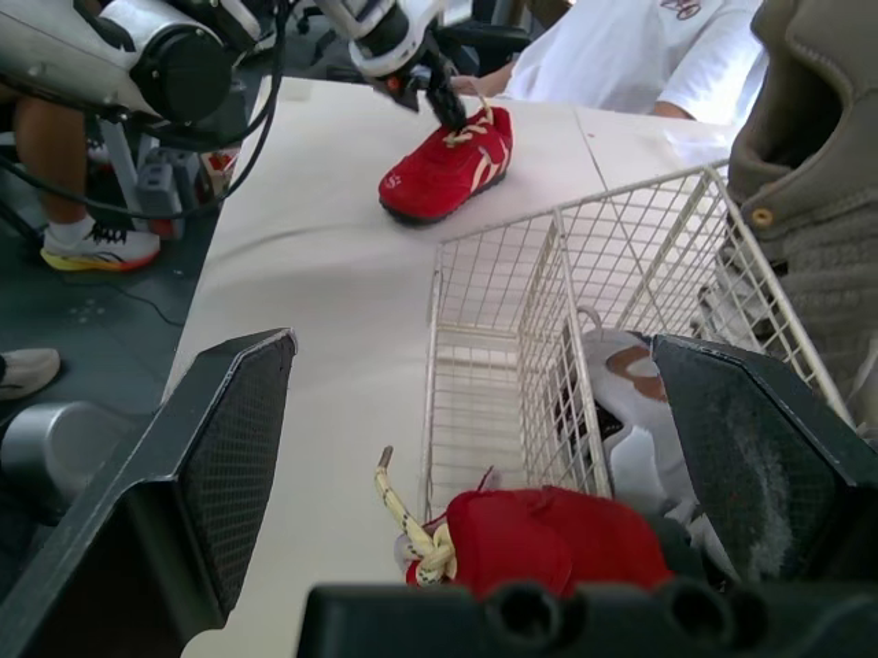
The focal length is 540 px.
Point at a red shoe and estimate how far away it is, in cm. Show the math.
Pixel: (456, 165)
Opposite edges: (430, 136), (470, 197)
Apparent span = √((470 − 430)² + (197 − 136)²) = 73 px
Real span ≈ 6.7 cm
Depth = focal length × real span ÷ apparent span = 540 × 6.7 ÷ 73 = 49.6 cm
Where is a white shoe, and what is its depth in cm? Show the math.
Pixel: (32, 369)
Opposite edges: (30, 350), (30, 394)
Apparent span = 394 − 350 = 44 px
Real span ≈ 8.6 cm
Depth = focal length × real span ÷ apparent span = 540 × 8.6 ÷ 44 = 105.5 cm
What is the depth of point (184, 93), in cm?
32.7
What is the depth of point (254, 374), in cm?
7.8
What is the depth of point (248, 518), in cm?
7.7
